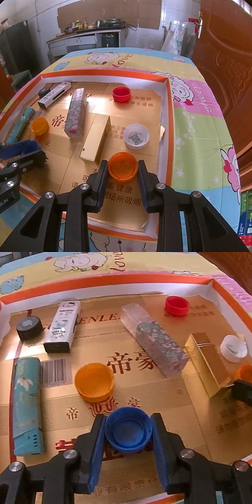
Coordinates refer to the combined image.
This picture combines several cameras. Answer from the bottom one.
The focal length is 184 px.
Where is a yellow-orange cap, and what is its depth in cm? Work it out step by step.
Pixel: (93, 382)
Opposite edges: (93, 362), (95, 403)
Size in the image = sqrt((95 - 93)^2 + (403 - 362)^2) = 41 px
Physical size ≈ 3.2 cm
Distance = focal length * physical size / size in the image = 184 * 3.2 / 41 = 14.4 cm
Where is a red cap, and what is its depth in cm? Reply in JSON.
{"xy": [177, 305], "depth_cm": 21.8}
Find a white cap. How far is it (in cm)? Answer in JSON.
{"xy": [234, 348], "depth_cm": 16.8}
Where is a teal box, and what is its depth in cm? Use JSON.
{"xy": [27, 405], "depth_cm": 12.0}
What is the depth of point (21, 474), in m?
0.058
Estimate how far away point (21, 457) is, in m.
0.109
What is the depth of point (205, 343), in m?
0.158
